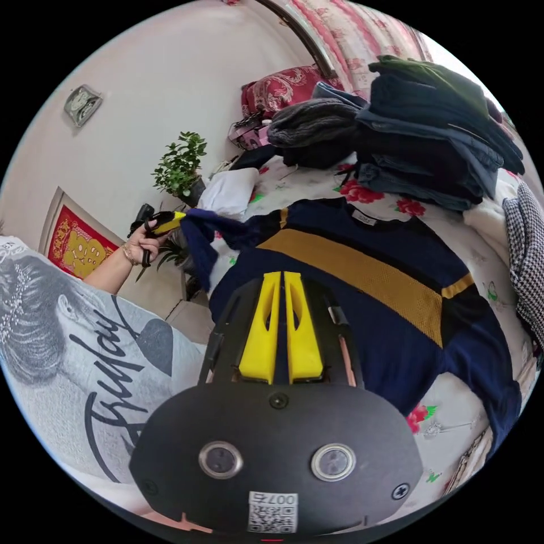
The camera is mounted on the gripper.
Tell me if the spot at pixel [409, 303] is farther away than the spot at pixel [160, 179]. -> no
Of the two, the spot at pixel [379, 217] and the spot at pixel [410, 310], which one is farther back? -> spot at pixel [379, 217]
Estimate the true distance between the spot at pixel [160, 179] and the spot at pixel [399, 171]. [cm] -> 121.8
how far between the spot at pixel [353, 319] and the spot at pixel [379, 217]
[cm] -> 28.2
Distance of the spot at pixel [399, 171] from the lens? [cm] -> 28.6
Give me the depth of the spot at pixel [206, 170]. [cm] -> 118.4
